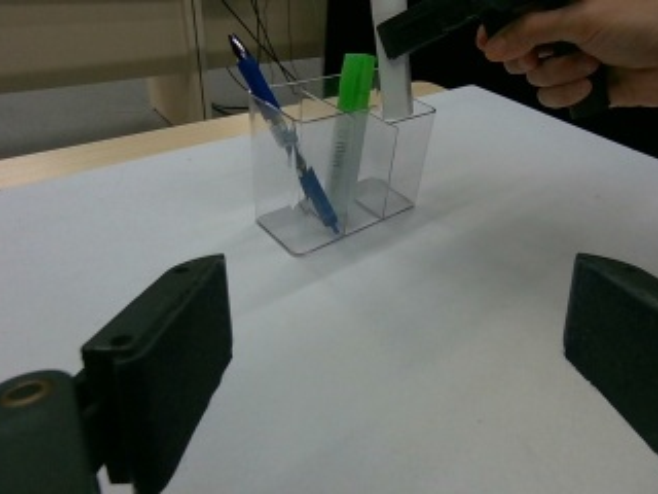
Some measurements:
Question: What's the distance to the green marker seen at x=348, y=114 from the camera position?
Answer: 27.4 centimeters.

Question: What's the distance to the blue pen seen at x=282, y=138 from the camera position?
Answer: 27.8 centimeters.

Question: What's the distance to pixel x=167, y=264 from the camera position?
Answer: 30.9 centimeters.

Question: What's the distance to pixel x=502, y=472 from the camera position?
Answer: 20.3 centimeters.

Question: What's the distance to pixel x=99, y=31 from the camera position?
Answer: 145.5 centimeters.

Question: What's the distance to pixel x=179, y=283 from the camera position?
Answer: 8.7 centimeters.

